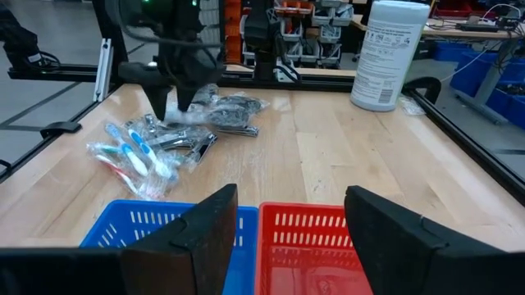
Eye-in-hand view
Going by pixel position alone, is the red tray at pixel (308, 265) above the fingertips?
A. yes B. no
B
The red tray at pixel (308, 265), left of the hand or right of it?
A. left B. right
B
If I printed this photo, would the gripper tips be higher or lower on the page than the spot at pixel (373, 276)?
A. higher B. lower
A
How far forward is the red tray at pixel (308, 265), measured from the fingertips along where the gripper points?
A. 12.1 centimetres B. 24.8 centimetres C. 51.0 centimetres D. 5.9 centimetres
A
